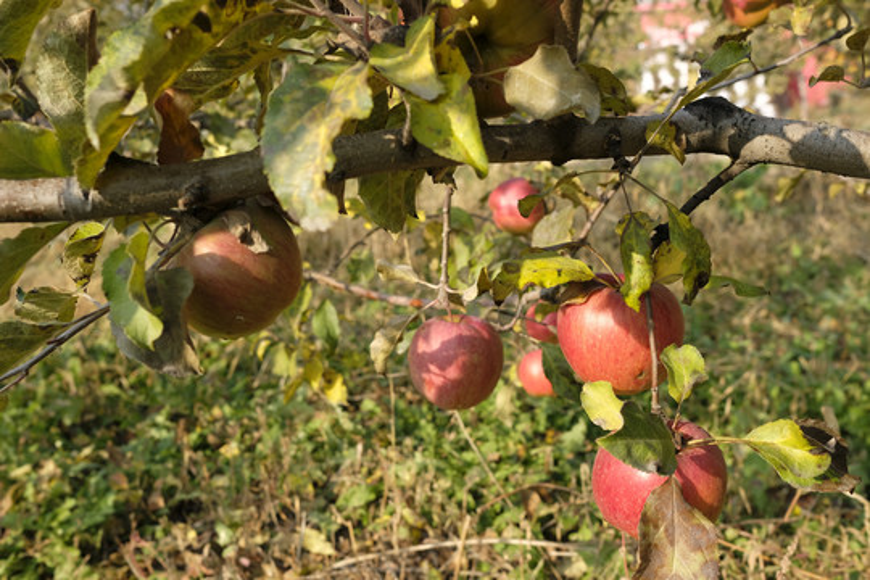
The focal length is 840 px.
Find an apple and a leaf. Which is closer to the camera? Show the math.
Apple: pixel (240, 271), depth ≈ 51.4 cm
Leaf: pixel (311, 134), depth ≈ 40.3 cm
Comparison: 40.3 < 51.4
Answer: leaf
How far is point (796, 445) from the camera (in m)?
0.49
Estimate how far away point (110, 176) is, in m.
0.45
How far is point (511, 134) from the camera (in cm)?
50.7
